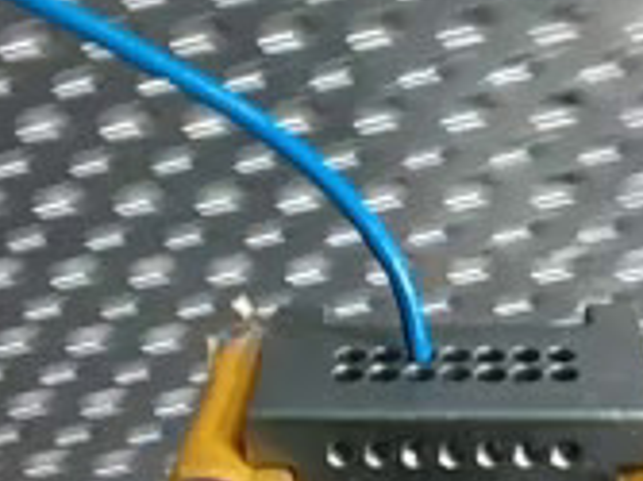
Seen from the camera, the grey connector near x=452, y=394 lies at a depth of 11.6 cm.
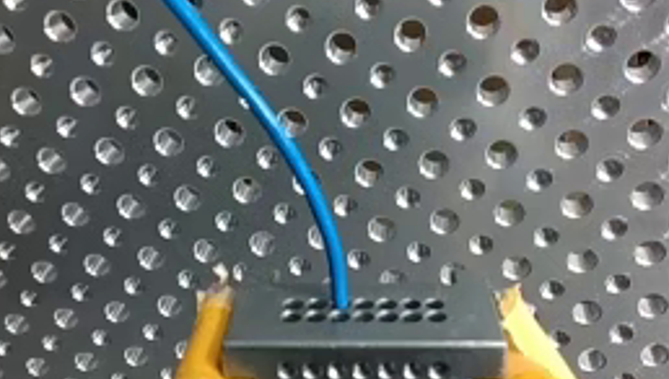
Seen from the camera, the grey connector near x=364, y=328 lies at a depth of 11.7 cm.
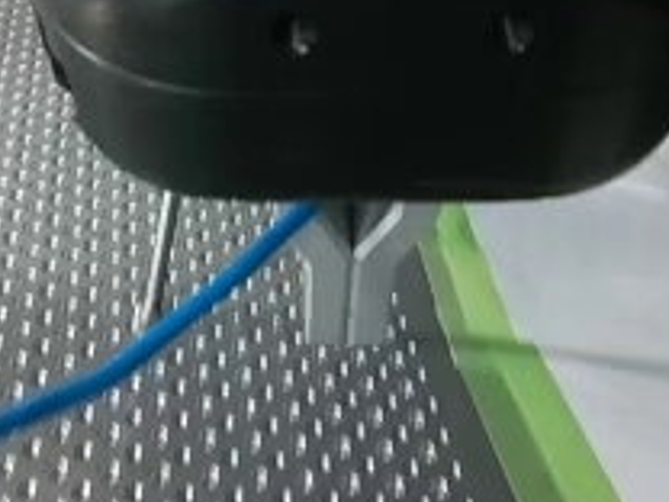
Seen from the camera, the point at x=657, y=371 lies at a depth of 53.6 cm.
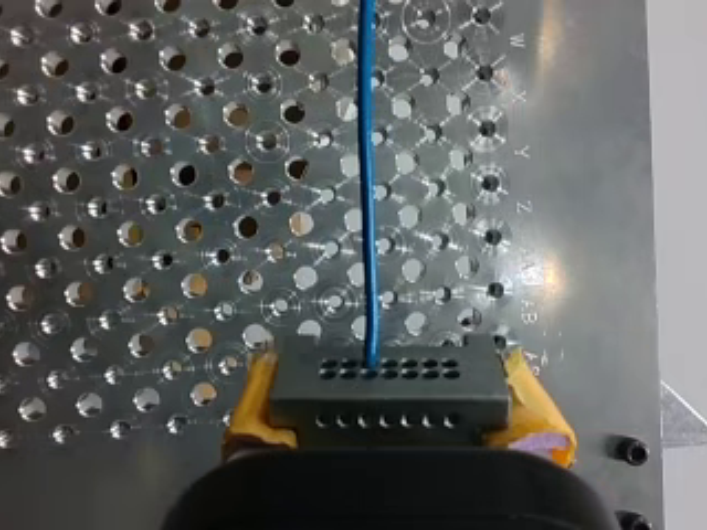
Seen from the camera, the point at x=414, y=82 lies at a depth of 24.3 cm.
